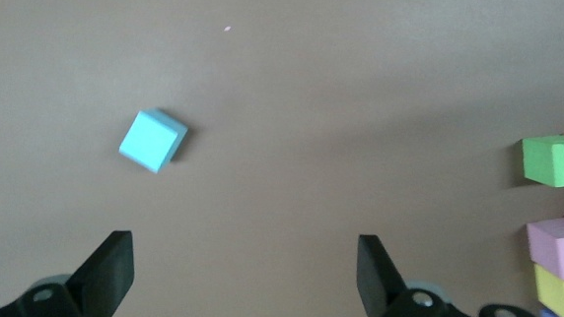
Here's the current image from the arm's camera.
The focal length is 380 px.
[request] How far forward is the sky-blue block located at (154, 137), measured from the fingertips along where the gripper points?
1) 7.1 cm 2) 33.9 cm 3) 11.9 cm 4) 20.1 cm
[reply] 2
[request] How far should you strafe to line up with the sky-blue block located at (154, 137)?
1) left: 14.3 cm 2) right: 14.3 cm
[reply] 1
